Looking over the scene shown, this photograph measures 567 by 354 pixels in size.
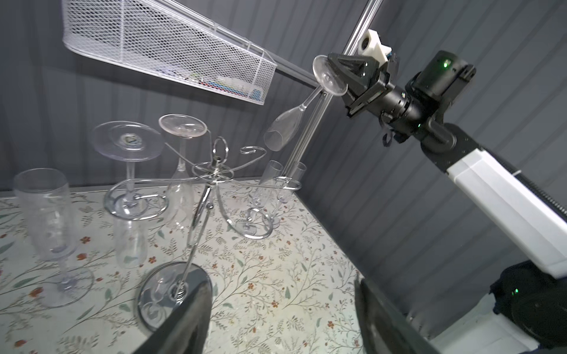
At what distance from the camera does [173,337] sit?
6.3 cm

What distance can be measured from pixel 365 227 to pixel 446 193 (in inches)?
11.39

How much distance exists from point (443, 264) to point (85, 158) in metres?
1.064

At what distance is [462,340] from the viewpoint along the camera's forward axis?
1.082 ft

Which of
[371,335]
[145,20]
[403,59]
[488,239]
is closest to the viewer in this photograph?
[371,335]

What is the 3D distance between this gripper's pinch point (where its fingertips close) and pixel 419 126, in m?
0.371

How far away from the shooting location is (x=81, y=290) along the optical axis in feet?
1.223

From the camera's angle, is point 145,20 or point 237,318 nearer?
point 145,20

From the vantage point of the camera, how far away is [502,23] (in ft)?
1.664

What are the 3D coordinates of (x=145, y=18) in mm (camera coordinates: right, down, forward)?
(-236, -254, 338)

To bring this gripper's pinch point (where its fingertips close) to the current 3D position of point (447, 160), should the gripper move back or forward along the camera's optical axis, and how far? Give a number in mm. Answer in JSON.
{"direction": "forward", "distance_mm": 228}

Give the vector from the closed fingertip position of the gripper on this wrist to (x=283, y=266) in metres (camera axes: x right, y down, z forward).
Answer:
(-0.001, 0.206, 0.518)

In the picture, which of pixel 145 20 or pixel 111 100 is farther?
pixel 111 100

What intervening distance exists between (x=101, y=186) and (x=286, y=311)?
0.597 meters

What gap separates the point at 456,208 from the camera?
1.926ft

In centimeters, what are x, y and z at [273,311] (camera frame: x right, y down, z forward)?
(-2.7, 31.4, 49.7)

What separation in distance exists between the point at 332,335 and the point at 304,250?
243mm

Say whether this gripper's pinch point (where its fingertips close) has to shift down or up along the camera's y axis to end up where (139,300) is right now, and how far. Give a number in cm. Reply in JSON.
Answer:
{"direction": "down", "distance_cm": 17.4}

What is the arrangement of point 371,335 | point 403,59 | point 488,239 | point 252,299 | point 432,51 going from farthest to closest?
point 403,59
point 432,51
point 488,239
point 252,299
point 371,335

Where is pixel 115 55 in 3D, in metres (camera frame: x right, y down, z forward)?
(-0.285, -0.192, 0.335)

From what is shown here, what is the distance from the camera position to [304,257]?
67.3 cm

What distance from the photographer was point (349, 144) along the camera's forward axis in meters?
0.824

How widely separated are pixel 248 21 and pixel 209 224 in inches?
21.68

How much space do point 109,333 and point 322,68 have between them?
55.8cm

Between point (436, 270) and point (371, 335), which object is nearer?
point (371, 335)

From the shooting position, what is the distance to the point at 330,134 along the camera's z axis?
2.918ft

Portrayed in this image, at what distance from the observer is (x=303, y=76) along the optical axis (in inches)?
29.03
